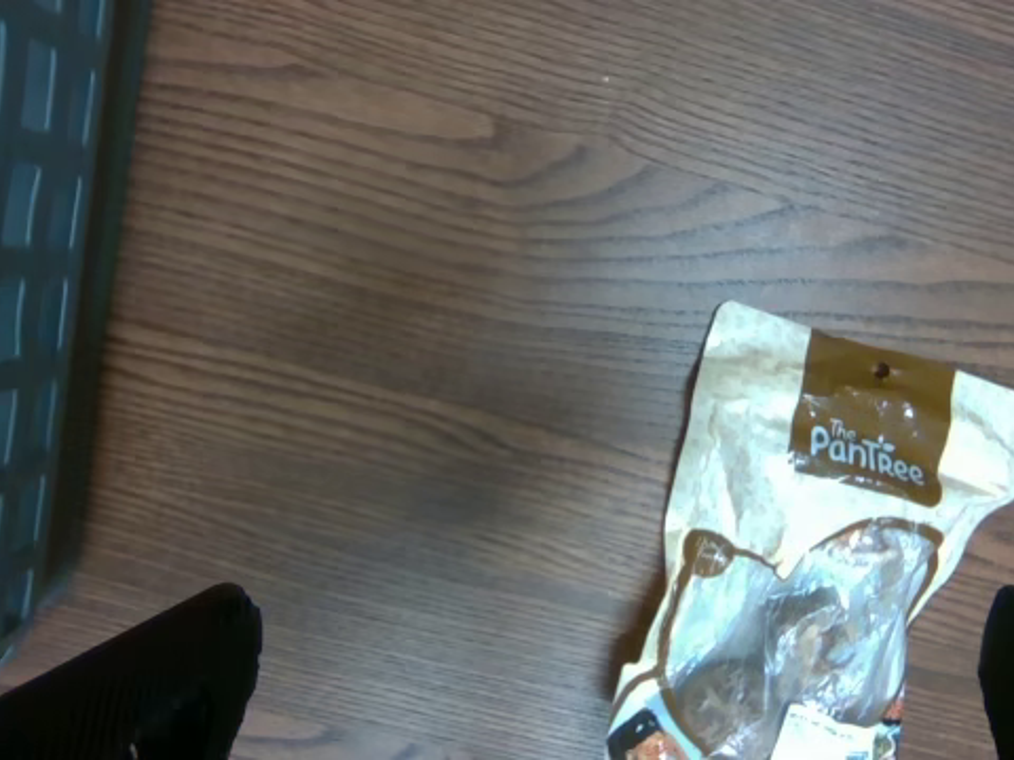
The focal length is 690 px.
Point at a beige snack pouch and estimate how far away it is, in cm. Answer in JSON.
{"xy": [854, 452], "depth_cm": 29.0}
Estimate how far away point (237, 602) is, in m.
0.089
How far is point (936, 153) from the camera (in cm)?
29.9
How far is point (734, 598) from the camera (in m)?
0.302
